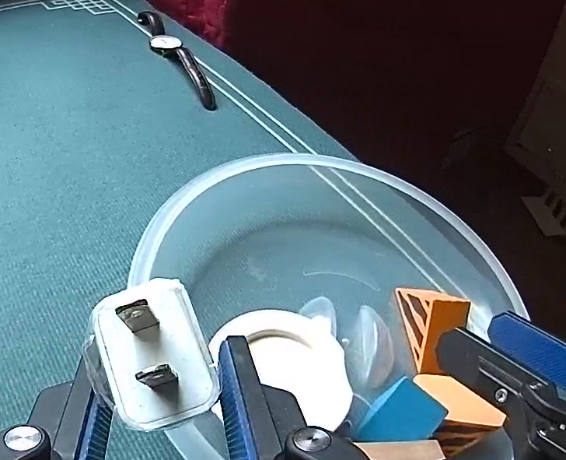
Q1. Is the spot at pixel x=42, y=237 further away from the camera than the spot at pixel x=103, y=87? Write 1 for yes and 0 for no.
A1. 0

Q2. Is the spot at pixel x=270, y=319 further away from the camera than the spot at pixel x=155, y=382? Write 1 for yes and 0 for no.
A2. 1

Q3. Is the spot at pixel x=162, y=321 further away from the camera than the spot at pixel x=417, y=417? Write 1 for yes and 0 for no.
A3. 0

Q4. I need the actual distance from the spot at pixel x=115, y=322 to the spot at pixel x=103, y=87, not the on-screen one. Reply in plain English.
A4. 12 inches

Q5. How far does the camera sit from the spot at pixel x=115, y=322? Reply in plain English.
A5. 4 inches.

